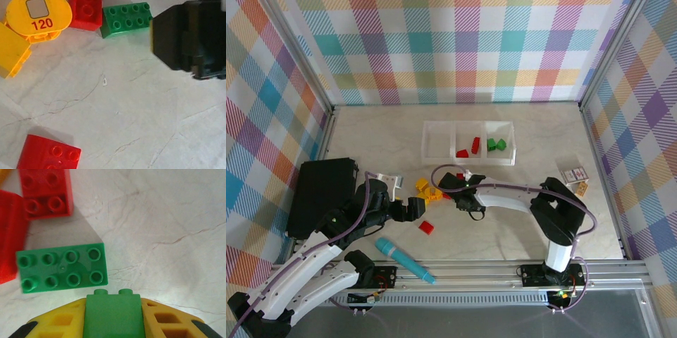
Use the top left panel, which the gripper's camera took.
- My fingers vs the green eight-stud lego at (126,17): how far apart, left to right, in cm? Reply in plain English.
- 3.9cm to the right or so.
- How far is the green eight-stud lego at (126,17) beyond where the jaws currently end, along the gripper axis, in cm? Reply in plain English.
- It's 22.5cm.
